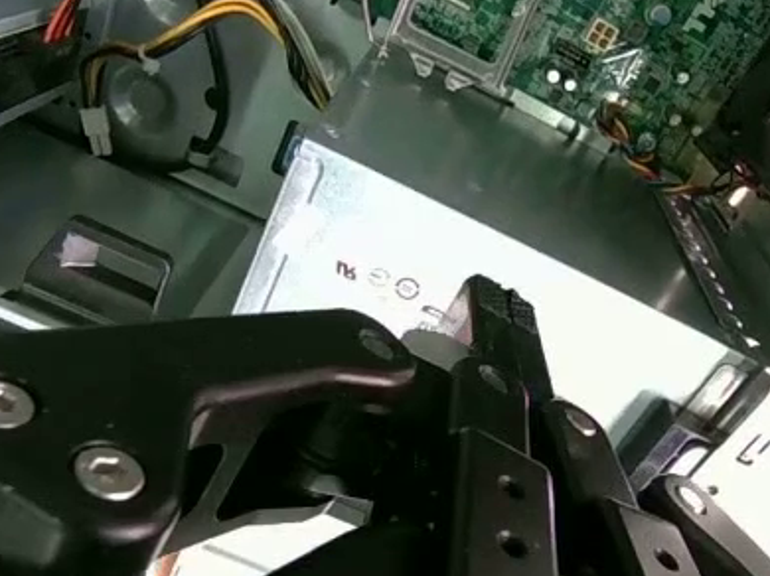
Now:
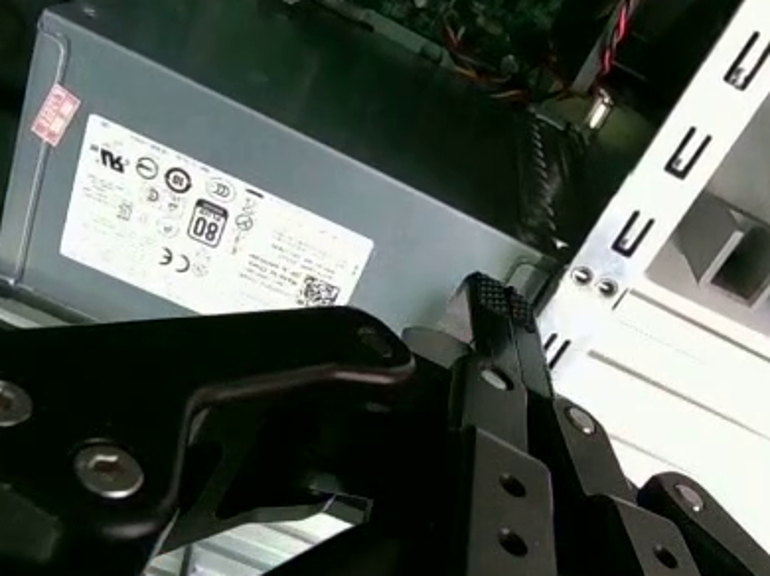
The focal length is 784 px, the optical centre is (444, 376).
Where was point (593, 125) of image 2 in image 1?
[733, 203]
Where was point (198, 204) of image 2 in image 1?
[422, 309]
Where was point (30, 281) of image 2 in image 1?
hidden
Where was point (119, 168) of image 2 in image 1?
[352, 277]
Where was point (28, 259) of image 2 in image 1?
hidden
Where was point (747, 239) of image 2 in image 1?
out of view
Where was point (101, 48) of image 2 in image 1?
[352, 172]
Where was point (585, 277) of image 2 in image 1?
out of view
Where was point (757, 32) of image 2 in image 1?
out of view
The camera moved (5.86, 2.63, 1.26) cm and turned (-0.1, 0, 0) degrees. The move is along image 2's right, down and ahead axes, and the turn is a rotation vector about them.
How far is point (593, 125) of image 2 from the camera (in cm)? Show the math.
In image 1: (733, 203)
Lens distortion: small
Without the rotation = (733, 203) rotated by (0.1, 0, 0) degrees = (733, 202)
Disparity in x = 733 - 593 = 140 px
Pixels from centre = 733 - 444 = 289 px
Depth = (focal length * move right - pixels from centre * move ahead) / disparity = (784 * 5.86 - 289 * 1.26) / 140 = (4594.24 - 364.14) / 140 = 4230.1 / 140 = 30.2 cm
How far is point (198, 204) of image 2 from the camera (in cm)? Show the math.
In image 1: (422, 309)
Lens distortion: small
Without the rotation = (422, 309) rotated by (0.1, 0, 0) degrees = (422, 308)
Disparity in x = 422 - 198 = 224 px
Pixels from centre = 422 - 444 = -22 px
Depth = (focal length * move right - pixels from centre * move ahead) / disparity = (784 * 5.86 - (-22) * 1.26) / 224 = (4594.24 - (-27.72)) / 224 = 4621.96 / 224 = 20.6 cm
